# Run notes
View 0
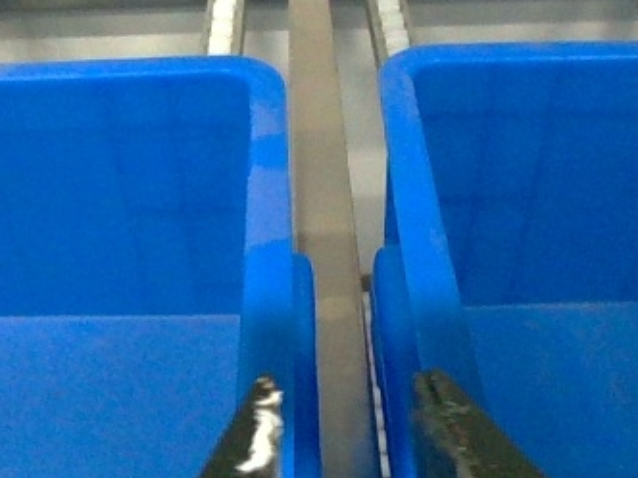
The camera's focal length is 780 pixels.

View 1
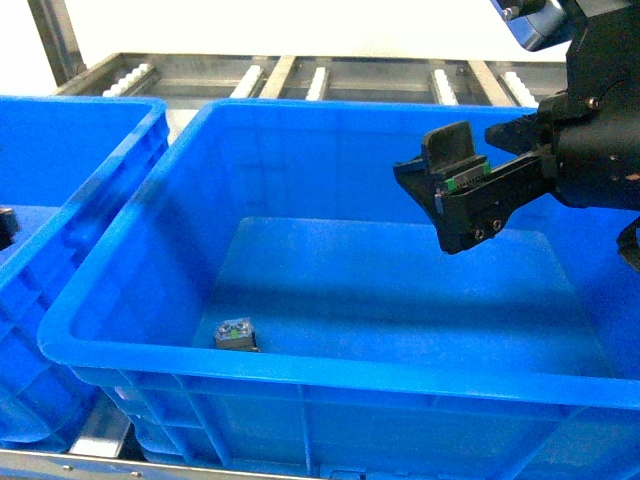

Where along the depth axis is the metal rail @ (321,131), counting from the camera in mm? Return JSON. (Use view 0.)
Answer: {"result_mm": 560}
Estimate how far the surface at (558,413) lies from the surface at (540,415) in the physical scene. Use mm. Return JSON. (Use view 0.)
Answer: {"result_mm": 9}
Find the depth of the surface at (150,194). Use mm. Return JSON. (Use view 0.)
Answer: {"result_mm": 371}
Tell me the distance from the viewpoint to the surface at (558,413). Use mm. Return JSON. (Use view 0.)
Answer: {"result_mm": 391}
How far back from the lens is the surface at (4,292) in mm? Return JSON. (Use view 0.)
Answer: {"result_mm": 415}
